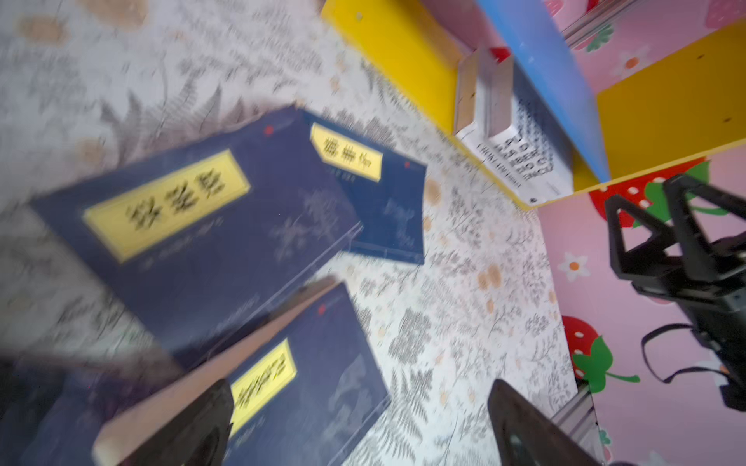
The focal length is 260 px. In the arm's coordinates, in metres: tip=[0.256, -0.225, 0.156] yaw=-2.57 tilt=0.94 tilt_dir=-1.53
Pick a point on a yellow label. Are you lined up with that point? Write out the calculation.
Yellow label: at (133, 220)
Spot straight below the gripper: (266, 365)
Gap right in the image ≈ -0.088 m
Gap up in the image ≈ 0.080 m
Image right, in the arm's axes = (cos(yaw), sin(yaw)) = (cos(-2.57), sin(-2.57)) = (-0.841, -0.541)
Image up, in the arm's axes = (-sin(yaw), cos(yaw)) = (0.541, -0.841)
Move = gap right × image right + gap up × image up = -0.088 × (-0.841, -0.541) + 0.080 × (0.541, -0.841) = (0.117, -0.020) m
Goal = tip + move = (0.256, -0.225) + (0.117, -0.020) = (0.373, -0.245) m
Distance to move = √(0.117² + (-0.020)²) = 0.119 m
Lined up (within 0.02 m)? 0.119 ≥ 0.02, so no
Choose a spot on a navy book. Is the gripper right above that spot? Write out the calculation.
Navy book: at (206, 228)
Spot straight below the gripper: (266, 365)
Gap right in the image ≈ -0.050 m
Gap up in the image ≈ 0.085 m
Image right, in the arm's axes = (cos(yaw), sin(yaw)) = (cos(-2.57), sin(-2.57)) = (-0.841, -0.541)
Image up, in the arm's axes = (-sin(yaw), cos(yaw)) = (0.541, -0.841)
Move = gap right × image right + gap up × image up = -0.050 × (-0.841, -0.541) + 0.085 × (0.541, -0.841) = (0.088, -0.044) m
Goal = tip + move = (0.256, -0.225) + (0.088, -0.044) = (0.344, -0.269) m
Distance to move = √(0.088² + (-0.044)²) = 0.098 m
Lined up (within 0.02 m)? 0.098 ≥ 0.02, so no
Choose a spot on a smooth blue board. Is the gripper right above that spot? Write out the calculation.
Smooth blue board: at (524, 25)
Spot straight below the gripper: (266, 365)
Gap right in the image ≈ 0.237 m
Gap up in the image ≈ 0.353 m
Image right, in the arm's axes = (cos(yaw), sin(yaw)) = (cos(-2.57), sin(-2.57)) = (-0.841, -0.541)
Image up, in the arm's axes = (-sin(yaw), cos(yaw)) = (0.541, -0.841)
Move = gap right × image right + gap up × image up = 0.237 × (-0.841, -0.541) + 0.353 × (0.541, -0.841) = (-0.008, -0.425) m
Goal = tip + move = (0.256, -0.225) + (-0.008, -0.425) = (0.248, -0.650) m
Distance to move = √((-0.008)² + (-0.425)²) = 0.425 m
Lined up (within 0.02 m)? 0.425 ≥ 0.02, so no
